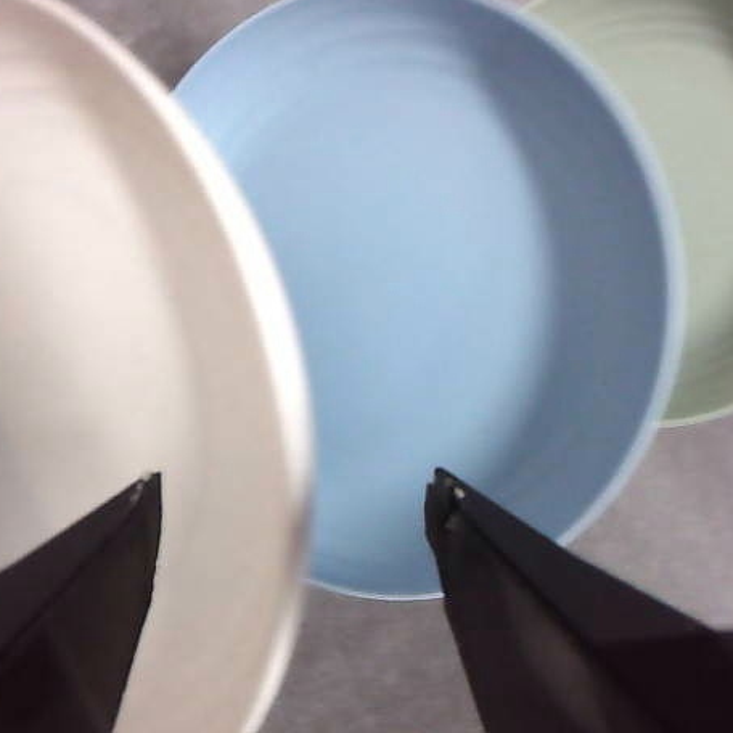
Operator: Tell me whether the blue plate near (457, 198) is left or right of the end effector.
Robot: Right
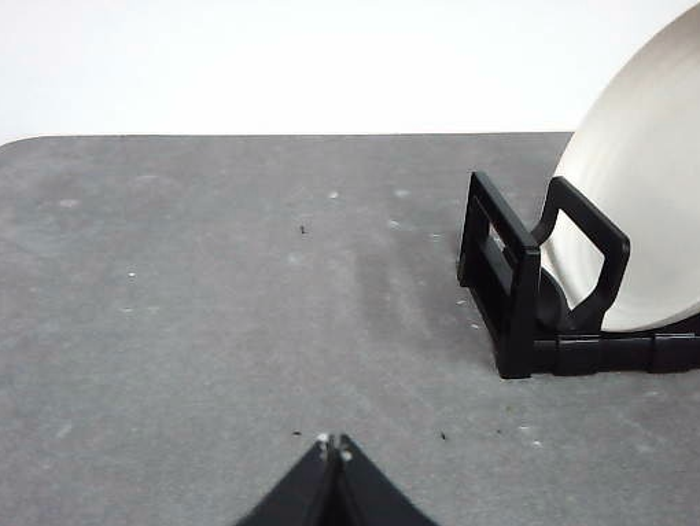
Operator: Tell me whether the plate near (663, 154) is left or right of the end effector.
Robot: Right
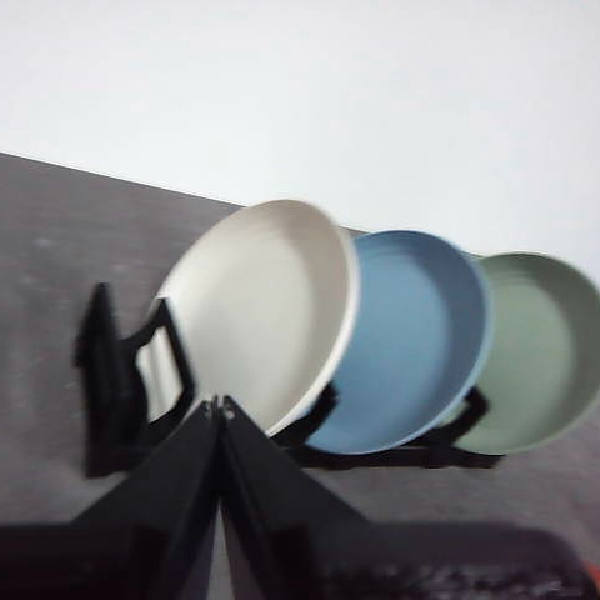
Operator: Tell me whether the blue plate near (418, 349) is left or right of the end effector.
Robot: Right
